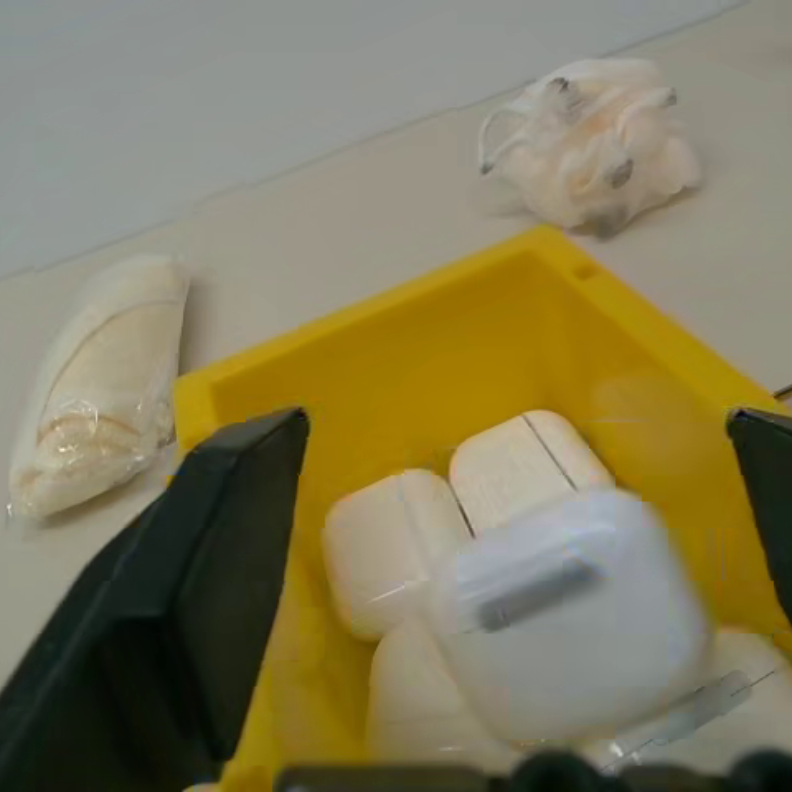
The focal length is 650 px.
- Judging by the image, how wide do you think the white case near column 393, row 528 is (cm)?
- 4.1 centimeters, roughly.
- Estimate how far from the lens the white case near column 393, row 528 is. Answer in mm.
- Approximately 188 millimeters.
